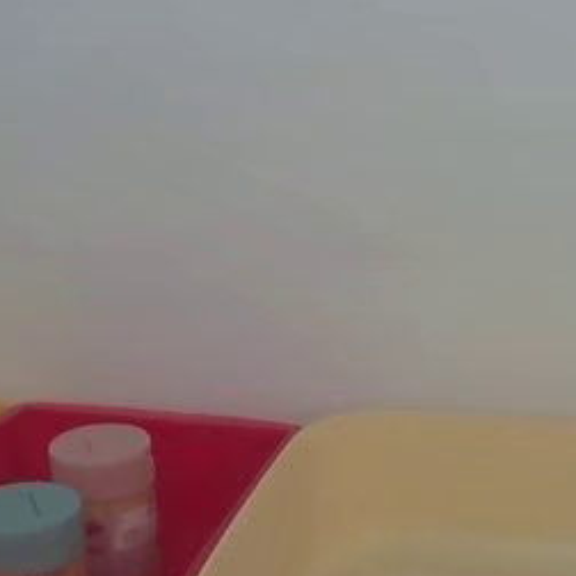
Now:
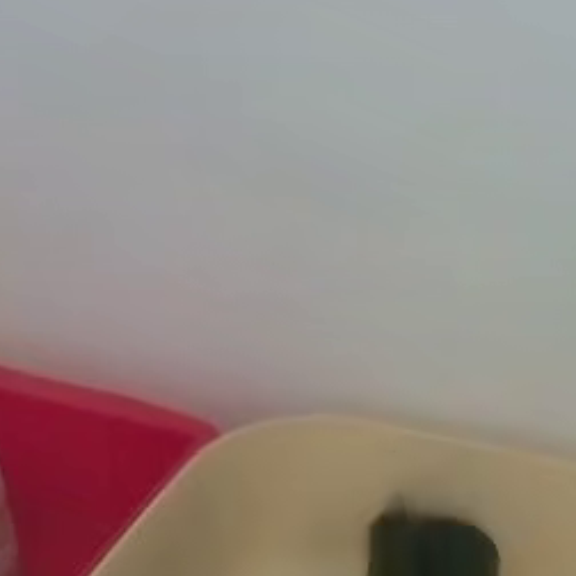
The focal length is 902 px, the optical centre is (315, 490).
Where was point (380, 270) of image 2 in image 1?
[413, 305]
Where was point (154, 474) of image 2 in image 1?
[250, 470]
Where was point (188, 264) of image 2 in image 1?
[265, 317]
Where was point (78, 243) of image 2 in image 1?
[176, 310]
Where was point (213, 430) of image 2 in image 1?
[299, 428]
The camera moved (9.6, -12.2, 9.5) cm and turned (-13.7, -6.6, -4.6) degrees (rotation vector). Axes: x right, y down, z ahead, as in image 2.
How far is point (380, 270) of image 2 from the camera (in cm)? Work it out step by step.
In image 1: (413, 305)
Lens distortion: small
Corrected for the turn = (413, 305) rotated by (13.7, 6.6, 4.6) degrees = (559, 71)
Parallax in y = 71 - 270 = -199 px
Pixels from centre = 71 - 490 = -419 px
Depth = (focal length * move down - pixels from centre * move ahead) / parallax = (902 * (-12.2) - (-419) * 9.5) / (-199) = (-11004.4 - (-3980.5)) / (-199) = -7023.9 / (-199) = 35.3 cm
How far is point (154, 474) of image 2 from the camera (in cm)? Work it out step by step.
In image 1: (250, 470)
Lens distortion: small
Corrected for the turn = (250, 470) rotated by (13.7, 6.6, 4.6) degrees = (365, 248)
Parallax in y = 248 - 474 = -226 px
Pixels from centre = 248 - 490 = -242 px
Depth = (focal length * move down - pixels from centre * move ahead) / parallax = (902 * (-12.2) - (-242) * 9.5) / (-226) = (-11004.4 - (-2299)) / (-226) = -8705.4 / (-226) = 38.5 cm
